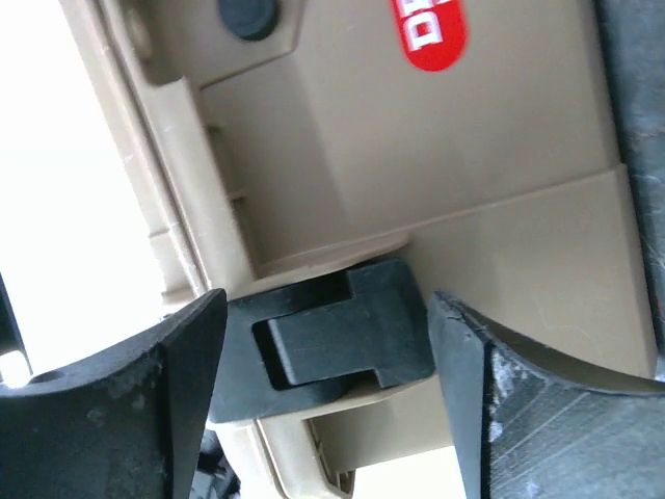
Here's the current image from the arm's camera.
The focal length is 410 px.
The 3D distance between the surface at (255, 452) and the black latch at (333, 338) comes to 6 cm.
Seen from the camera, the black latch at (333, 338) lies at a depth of 15 cm.
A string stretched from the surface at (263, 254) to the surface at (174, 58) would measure 9 cm.
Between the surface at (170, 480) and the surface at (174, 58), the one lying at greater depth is the surface at (174, 58).
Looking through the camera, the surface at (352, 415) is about 18 cm away.
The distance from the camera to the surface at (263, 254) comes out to 17 cm.
